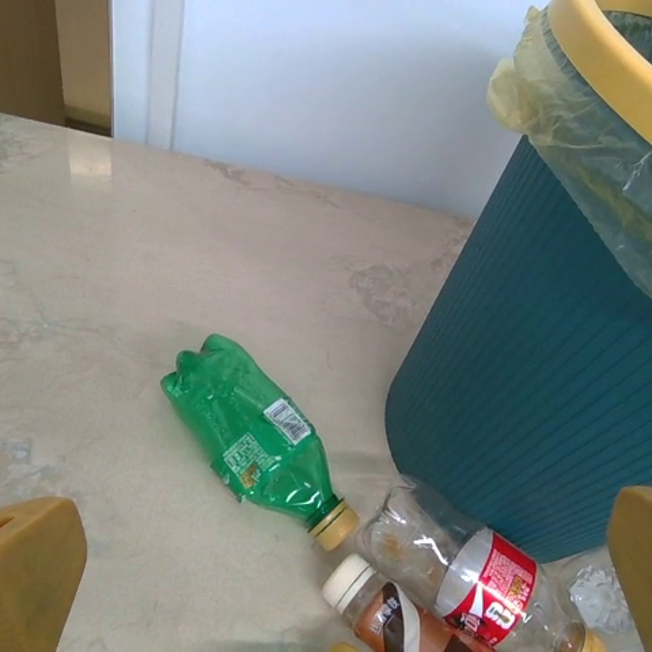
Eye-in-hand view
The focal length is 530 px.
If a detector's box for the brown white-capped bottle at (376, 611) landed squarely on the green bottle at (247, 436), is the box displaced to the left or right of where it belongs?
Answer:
Left
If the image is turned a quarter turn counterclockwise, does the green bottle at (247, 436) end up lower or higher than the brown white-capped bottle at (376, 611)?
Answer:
Lower
